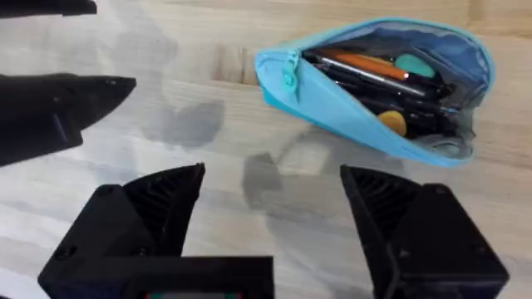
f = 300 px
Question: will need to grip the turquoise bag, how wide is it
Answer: About 115 millimetres

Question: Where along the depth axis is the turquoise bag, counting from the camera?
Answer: About 304 millimetres

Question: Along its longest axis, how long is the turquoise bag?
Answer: About 218 millimetres

